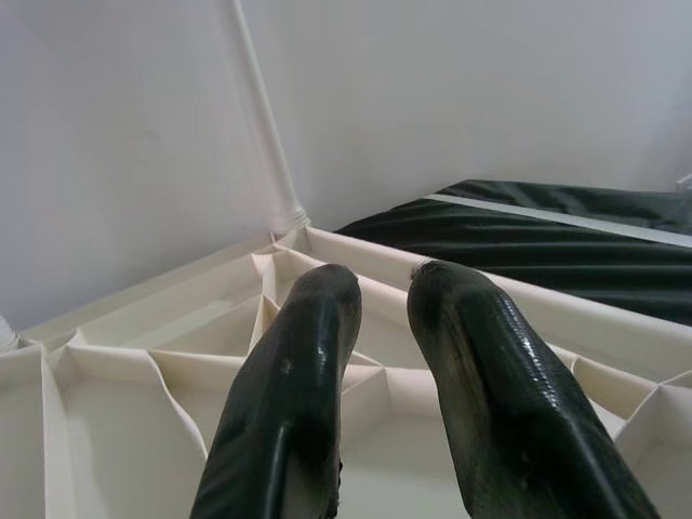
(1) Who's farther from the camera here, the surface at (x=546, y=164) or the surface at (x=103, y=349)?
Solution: the surface at (x=546, y=164)
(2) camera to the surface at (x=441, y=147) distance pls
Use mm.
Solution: 684 mm
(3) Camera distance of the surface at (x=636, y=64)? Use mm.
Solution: 817 mm
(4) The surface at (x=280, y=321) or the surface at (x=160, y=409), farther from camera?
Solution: the surface at (x=160, y=409)
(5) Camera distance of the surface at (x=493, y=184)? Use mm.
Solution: 646 mm
